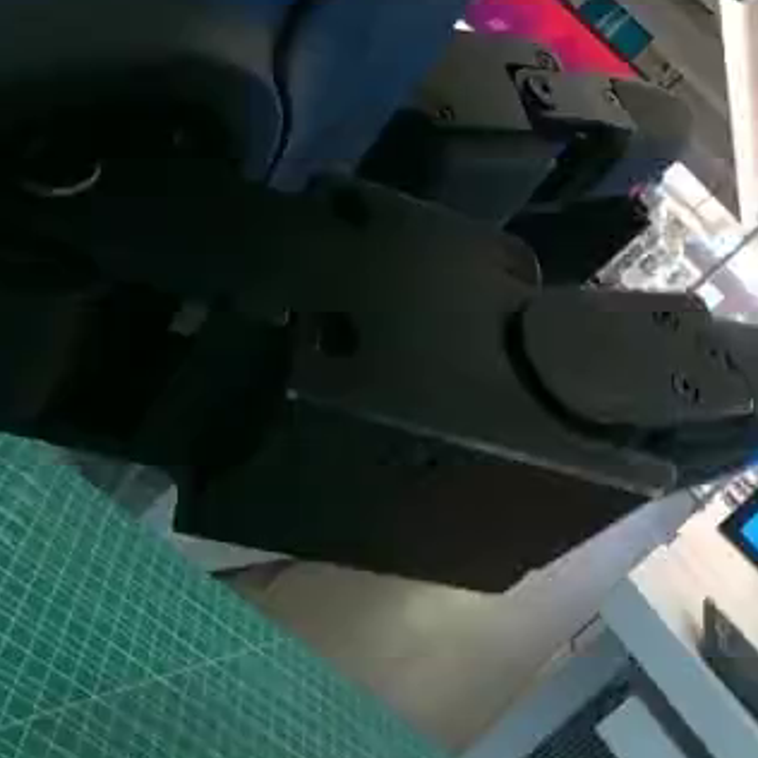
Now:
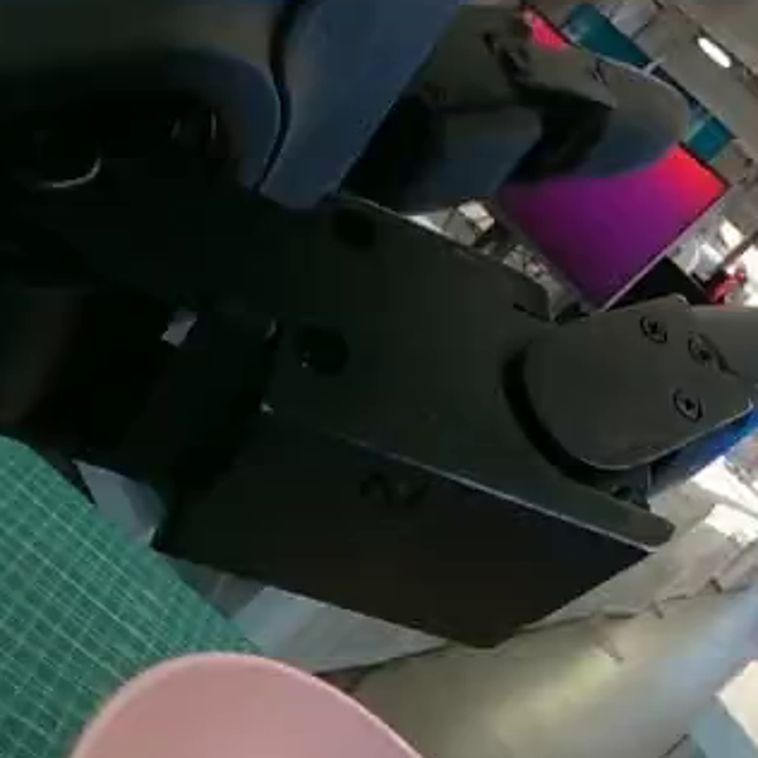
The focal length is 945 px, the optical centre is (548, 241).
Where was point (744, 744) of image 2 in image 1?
[653, 620]
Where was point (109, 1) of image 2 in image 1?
on the gripper
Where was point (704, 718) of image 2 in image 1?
[614, 598]
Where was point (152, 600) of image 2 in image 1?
[29, 484]
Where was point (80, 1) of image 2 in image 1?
on the gripper
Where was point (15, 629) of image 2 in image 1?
out of view
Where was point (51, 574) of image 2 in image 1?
out of view
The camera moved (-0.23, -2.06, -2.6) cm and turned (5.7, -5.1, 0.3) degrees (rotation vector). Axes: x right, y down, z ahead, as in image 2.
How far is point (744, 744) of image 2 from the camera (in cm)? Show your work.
In image 1: (653, 620)
Lens distortion: small
Corrected for the turn = (653, 620) rotated by (-5.7, 5.1, -0.3) degrees = (749, 740)
Shift in x = 749 - 744 = 5 px, too small to triangulate
Depth ≈ 94.2 cm
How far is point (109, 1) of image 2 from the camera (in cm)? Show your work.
In image 1: it moves with the camera, so can't triangulate
Depth ≈ 5.6 cm
